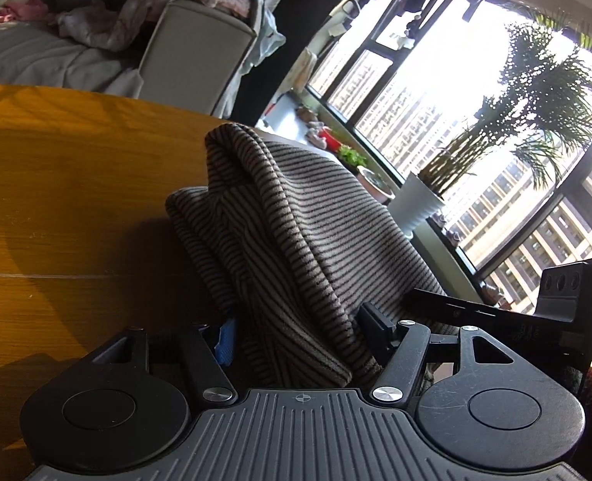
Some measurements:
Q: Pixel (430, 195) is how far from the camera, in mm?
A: Estimated at 1644 millimeters.
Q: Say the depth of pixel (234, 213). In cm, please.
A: 13.7 centimeters or so.
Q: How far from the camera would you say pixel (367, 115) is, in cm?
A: Looks like 270.2 centimeters.
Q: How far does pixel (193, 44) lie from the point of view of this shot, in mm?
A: Pixel (193, 44) sits about 527 millimeters away.
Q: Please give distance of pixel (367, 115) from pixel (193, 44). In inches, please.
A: That's roughly 99.1 inches.
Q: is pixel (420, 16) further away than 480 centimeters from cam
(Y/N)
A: N
